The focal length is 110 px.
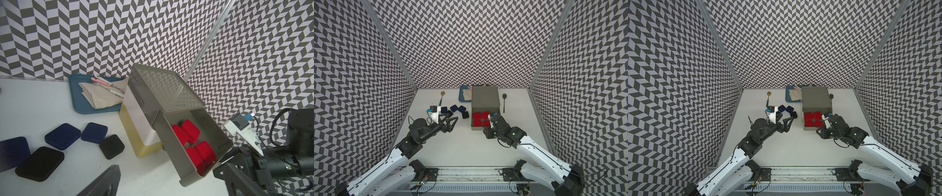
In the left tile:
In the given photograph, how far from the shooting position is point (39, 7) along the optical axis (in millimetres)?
304

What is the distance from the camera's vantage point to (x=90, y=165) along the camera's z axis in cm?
30.1

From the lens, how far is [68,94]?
0.420 m

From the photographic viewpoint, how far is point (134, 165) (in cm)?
35.3

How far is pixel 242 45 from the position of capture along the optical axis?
2.014 feet

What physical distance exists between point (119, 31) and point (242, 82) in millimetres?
672

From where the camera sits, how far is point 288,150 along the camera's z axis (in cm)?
22.5

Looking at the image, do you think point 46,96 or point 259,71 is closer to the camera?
point 46,96

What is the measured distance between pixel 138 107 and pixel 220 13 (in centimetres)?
72.6

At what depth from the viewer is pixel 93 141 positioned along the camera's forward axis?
339 millimetres

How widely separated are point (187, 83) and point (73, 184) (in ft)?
2.673

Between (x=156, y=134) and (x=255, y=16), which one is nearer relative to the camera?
(x=156, y=134)

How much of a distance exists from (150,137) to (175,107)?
0.342ft

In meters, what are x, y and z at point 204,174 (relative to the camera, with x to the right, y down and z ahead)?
(0.075, 0.127, 0.215)

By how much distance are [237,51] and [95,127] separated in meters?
0.786

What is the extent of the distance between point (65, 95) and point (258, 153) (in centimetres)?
61.7

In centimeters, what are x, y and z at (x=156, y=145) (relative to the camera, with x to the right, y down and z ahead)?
(-3.4, 13.1, 37.8)

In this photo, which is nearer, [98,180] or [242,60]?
[98,180]

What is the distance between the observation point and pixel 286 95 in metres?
0.518

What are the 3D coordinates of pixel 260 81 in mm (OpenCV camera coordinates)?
(496, -120, 577)

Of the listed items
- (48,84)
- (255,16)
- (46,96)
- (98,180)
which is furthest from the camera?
(255,16)

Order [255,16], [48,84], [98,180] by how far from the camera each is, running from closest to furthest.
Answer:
[98,180], [48,84], [255,16]

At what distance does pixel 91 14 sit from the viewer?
365 millimetres
